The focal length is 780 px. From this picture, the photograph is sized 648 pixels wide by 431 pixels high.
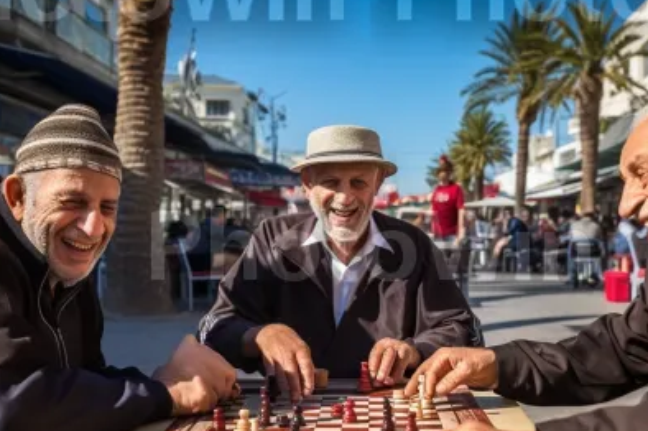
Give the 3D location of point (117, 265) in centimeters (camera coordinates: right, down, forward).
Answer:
(-271, 66, 1046)

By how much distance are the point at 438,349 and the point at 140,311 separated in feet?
27.8

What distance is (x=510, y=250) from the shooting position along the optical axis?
2001 centimetres

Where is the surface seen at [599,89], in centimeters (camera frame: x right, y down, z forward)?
(889, -406, 2497)

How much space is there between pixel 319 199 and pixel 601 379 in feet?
4.48

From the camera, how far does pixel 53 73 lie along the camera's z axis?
1306 cm

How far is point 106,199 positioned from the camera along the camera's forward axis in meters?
2.14

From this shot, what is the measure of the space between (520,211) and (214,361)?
82.7ft

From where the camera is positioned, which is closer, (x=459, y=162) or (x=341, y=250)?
(x=341, y=250)

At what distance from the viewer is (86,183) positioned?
6.76ft

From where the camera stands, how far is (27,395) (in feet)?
5.48

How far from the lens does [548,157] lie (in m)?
72.0

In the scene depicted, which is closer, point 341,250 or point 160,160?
point 341,250

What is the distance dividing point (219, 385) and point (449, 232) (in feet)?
32.9

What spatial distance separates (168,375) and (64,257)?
0.43m

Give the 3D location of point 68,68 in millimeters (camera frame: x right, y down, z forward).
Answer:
(-4001, -2302, 12651)

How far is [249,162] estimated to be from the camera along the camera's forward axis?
26.3 m

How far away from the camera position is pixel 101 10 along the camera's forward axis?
26790 mm

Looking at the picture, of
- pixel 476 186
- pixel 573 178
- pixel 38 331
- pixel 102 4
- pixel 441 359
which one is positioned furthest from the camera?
pixel 476 186

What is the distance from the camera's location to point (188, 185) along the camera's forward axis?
96.2 ft

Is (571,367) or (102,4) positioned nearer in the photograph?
(571,367)

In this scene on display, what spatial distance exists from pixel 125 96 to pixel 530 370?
28.8 ft

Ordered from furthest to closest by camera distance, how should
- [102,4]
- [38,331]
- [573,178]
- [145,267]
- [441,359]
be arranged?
[573,178] > [102,4] > [145,267] > [441,359] > [38,331]
